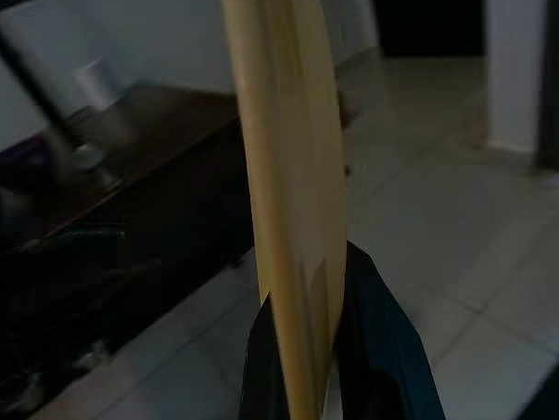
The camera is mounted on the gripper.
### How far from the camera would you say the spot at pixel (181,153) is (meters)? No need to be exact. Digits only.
0.43

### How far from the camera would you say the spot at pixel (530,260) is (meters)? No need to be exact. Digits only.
0.85

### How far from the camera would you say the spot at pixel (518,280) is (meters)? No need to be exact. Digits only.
0.83

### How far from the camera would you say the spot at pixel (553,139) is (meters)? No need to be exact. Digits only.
0.98

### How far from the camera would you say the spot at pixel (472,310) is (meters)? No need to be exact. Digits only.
0.82

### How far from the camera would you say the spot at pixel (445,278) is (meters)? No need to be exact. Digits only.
0.90

